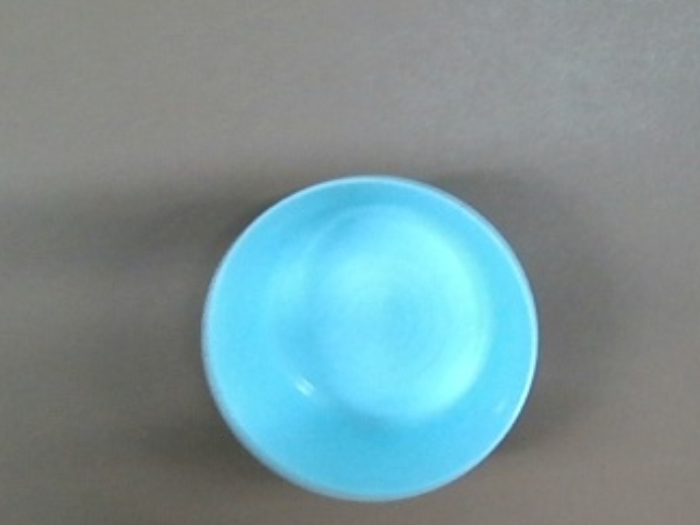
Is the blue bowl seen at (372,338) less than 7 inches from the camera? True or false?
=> false
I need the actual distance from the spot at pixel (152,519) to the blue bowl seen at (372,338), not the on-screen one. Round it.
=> The distance is about 5 inches.
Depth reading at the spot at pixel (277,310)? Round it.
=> Estimated at 14 inches.
